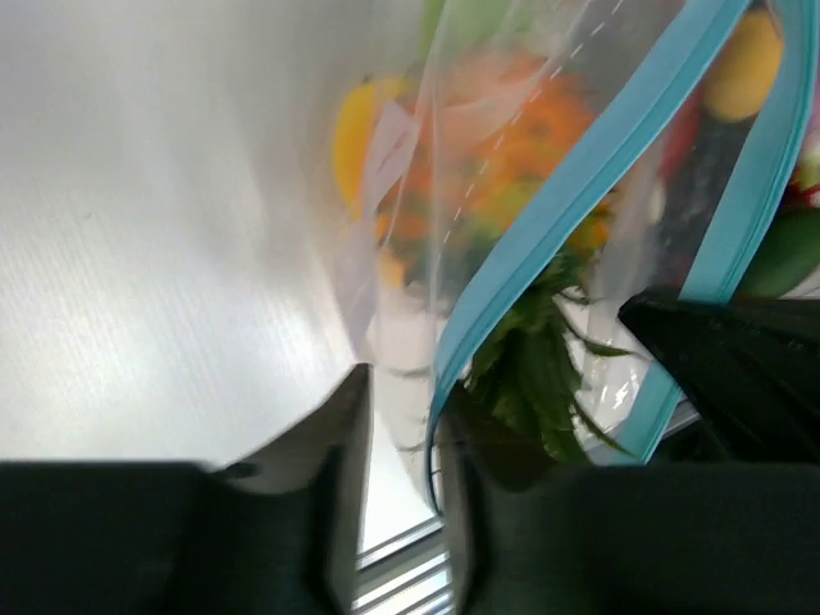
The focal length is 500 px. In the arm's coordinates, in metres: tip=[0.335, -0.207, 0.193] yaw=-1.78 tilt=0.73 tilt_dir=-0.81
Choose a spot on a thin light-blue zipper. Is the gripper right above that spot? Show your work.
Thin light-blue zipper: pixel (715, 287)
Where the gripper would land: (274, 267)
Gap right in the picture ≈ 0.101 m
Gap up in the picture ≈ 0.024 m (as if seen from straight overhead; perspective puts the point's pixel below the landing spot)
Picture right, in the arm's axes = (cos(yaw), sin(yaw)) = (cos(-1.78), sin(-1.78)) = (-0.208, -0.978)
Picture up, in the arm's axes = (-sin(yaw), cos(yaw)) = (0.978, -0.208)
Move = gap right · picture right + gap up · picture up = 0.101 · (-0.208, -0.978) + 0.024 · (0.978, -0.208) = (0.002, -0.104) m
Target = tip + move = (0.335, -0.207) + (0.002, -0.104) = (0.337, -0.311) m
Length of the move = √(0.002² + (-0.104)²) = 0.104 m
Lined up (within 0.02 m)? 0.104 ≥ 0.02, so no
